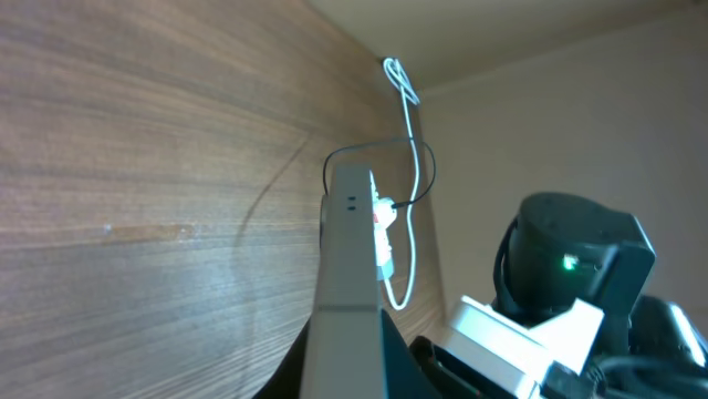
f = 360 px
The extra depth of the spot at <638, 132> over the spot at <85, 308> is 20.6 inches.
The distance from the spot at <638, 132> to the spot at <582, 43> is 9.7 inches.
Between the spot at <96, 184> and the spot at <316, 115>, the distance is 13.8 inches.
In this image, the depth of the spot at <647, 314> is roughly 9.3 inches.
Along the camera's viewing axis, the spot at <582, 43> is 33.4 inches out.
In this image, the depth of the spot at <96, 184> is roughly 11.4 inches.
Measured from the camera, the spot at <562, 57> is 34.2 inches away.
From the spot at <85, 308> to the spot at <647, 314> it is 15.8 inches.
